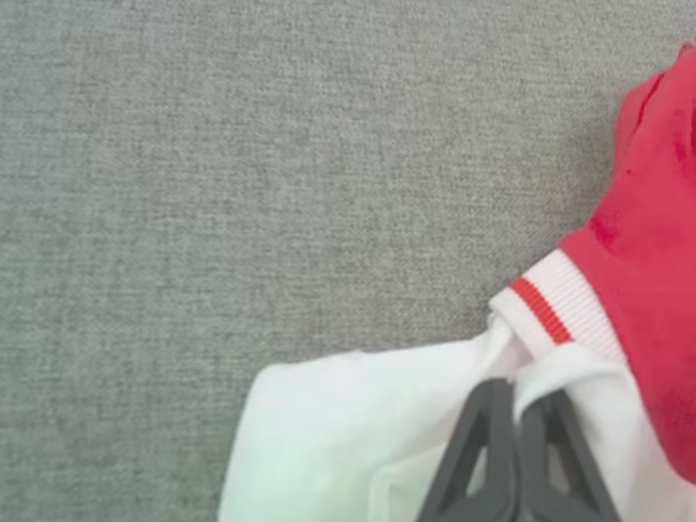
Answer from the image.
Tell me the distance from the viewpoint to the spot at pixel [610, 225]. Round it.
approximately 14 centimetres
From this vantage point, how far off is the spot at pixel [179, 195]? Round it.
approximately 15 centimetres
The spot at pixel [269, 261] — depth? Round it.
approximately 15 centimetres
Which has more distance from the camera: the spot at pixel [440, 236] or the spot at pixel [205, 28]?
the spot at pixel [205, 28]
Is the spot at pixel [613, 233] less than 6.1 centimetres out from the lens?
no
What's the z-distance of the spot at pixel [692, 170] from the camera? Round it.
approximately 15 centimetres
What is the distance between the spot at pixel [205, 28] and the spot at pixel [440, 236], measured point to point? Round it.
approximately 7 centimetres
